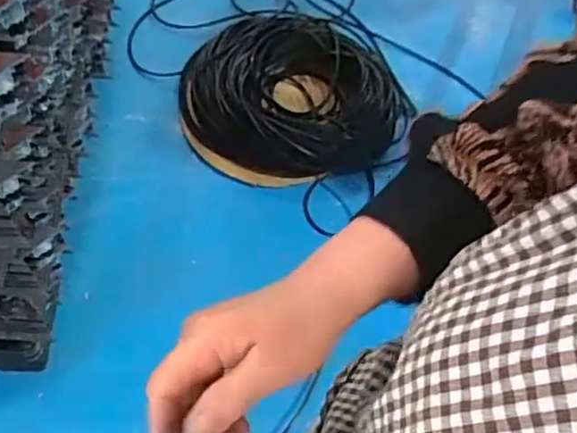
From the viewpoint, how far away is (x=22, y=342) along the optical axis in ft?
3.58

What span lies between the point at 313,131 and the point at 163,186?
398 mm

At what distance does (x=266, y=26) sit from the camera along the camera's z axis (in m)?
1.78

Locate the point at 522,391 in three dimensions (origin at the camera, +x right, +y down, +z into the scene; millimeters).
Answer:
(83, 65, 228)

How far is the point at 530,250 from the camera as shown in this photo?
0.27 m

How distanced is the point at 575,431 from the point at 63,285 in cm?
125.5

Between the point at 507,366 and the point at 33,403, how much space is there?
3.823ft

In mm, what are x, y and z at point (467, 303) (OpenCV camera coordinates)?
(74, 39, 271)

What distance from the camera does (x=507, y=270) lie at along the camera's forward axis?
10.69 inches

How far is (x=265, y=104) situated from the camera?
1.66 meters

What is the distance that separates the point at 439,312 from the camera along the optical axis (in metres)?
0.28

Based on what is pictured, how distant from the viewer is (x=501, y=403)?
232 millimetres

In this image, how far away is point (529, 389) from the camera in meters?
0.23

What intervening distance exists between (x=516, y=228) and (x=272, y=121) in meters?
1.33

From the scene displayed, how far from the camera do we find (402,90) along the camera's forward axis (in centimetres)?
183.1

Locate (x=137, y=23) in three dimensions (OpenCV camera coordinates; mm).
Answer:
(-449, -548, 1848)
